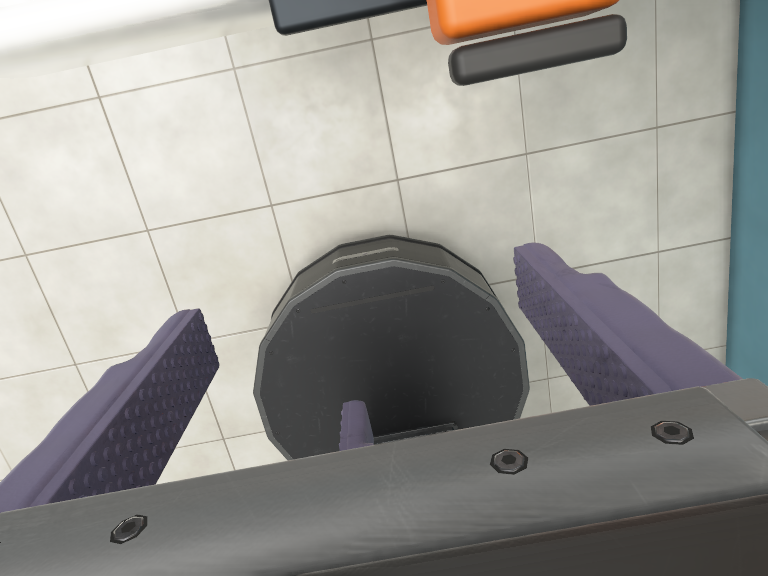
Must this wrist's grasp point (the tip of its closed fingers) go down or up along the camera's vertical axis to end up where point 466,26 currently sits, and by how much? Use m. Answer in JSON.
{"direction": "up", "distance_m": 0.130}

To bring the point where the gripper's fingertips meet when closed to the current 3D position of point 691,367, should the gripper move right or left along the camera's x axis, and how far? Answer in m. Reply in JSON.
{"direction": "right", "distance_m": 0.064}

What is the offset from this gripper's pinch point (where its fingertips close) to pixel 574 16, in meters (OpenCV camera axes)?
(0.104, -0.145, 0.078)

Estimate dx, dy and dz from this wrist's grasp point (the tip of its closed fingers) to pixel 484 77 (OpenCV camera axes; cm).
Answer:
(5.6, -10.9, 6.5)

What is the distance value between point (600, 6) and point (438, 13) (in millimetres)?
77

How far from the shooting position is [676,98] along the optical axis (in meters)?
1.160

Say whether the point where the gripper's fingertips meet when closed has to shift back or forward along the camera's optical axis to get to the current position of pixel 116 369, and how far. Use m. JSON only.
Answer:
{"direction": "back", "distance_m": 0.041}

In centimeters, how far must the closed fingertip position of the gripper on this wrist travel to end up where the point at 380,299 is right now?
84.7

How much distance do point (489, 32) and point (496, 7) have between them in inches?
0.49

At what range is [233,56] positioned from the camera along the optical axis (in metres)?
1.101

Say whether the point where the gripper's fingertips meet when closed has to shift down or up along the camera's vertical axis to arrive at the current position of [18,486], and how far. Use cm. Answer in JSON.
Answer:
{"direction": "down", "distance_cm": 3.1}

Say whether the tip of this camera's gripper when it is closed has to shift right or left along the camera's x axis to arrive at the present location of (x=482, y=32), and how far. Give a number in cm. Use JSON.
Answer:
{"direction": "right", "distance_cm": 5.5}

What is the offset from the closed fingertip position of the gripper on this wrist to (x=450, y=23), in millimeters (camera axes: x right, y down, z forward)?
(39, -132, 59)

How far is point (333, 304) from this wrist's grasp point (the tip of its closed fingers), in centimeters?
85.5

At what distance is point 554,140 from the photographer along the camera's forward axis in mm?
1183

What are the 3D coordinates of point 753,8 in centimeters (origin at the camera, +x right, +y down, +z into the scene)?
(75.7, -57.3, 106.4)

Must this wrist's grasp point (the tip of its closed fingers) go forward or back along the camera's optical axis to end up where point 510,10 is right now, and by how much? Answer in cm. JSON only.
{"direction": "forward", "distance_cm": 5.7}

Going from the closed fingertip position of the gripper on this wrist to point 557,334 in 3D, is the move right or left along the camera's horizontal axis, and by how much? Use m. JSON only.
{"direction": "right", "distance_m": 0.055}

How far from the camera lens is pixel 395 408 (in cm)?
112.2

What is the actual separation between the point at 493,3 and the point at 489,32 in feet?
0.045
